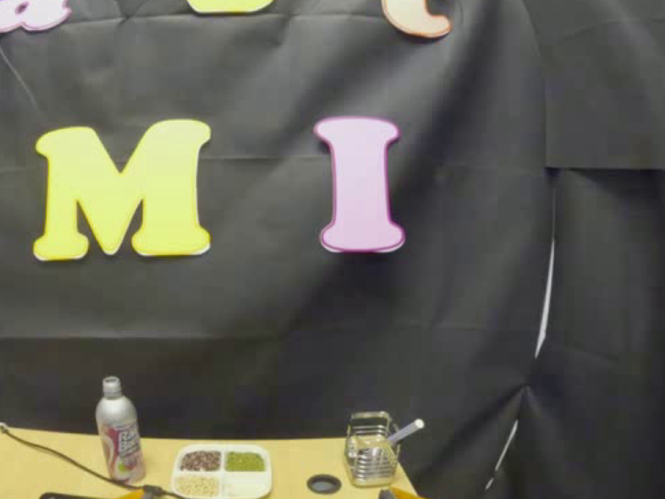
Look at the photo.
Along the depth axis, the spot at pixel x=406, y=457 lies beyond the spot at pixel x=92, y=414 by 5.9 inches.
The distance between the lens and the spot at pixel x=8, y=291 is 27.4 inches.
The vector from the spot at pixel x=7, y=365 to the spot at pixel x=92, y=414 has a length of 8.6 inches.
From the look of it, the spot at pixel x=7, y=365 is 27.2 inches from the camera.
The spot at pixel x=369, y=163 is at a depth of 32.4 inches.
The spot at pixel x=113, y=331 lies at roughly 29.4 inches from the camera.
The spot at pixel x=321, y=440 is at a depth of 28.5 inches.
